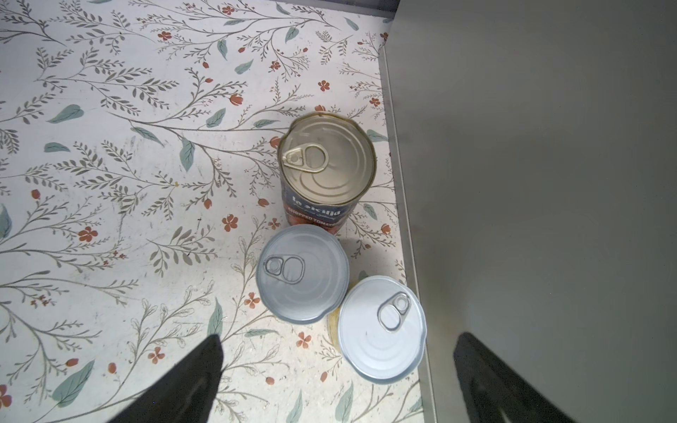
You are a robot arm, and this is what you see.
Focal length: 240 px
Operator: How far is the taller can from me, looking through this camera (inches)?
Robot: roughly 7.0 inches
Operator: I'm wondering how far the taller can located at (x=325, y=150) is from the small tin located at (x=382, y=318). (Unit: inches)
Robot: roughly 5.2 inches
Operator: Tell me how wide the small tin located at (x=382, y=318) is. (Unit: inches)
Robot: roughly 2.9 inches
